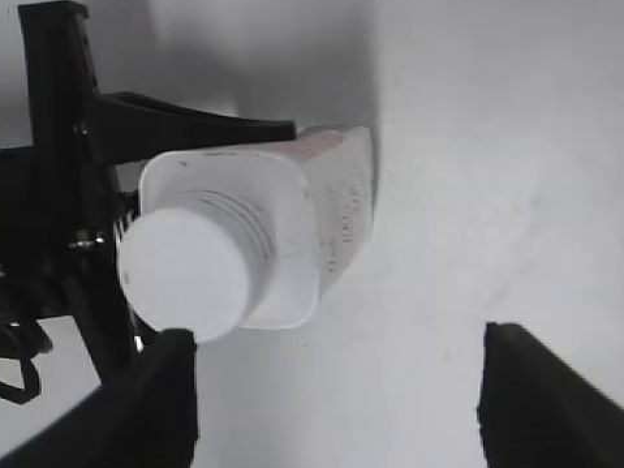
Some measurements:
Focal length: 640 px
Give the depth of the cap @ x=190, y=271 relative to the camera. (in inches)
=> 6.8 inches.
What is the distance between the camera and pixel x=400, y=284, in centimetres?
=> 28.7 centimetres.
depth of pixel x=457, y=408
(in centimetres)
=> 29.9 centimetres.
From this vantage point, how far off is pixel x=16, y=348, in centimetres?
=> 28.0 centimetres.
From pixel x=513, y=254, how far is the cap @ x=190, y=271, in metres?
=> 0.152 metres.
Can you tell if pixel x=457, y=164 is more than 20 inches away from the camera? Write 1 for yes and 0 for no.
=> 0
